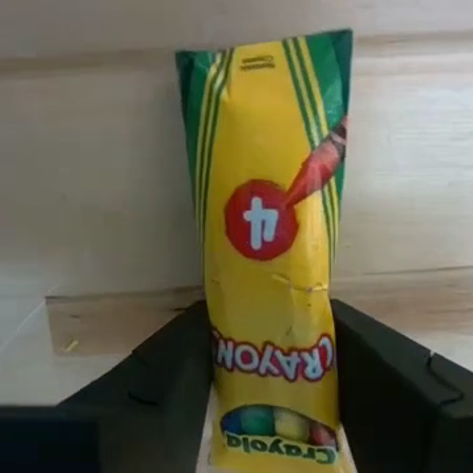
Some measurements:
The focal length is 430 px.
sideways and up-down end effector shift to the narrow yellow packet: left: 0 cm, then up: 5 cm
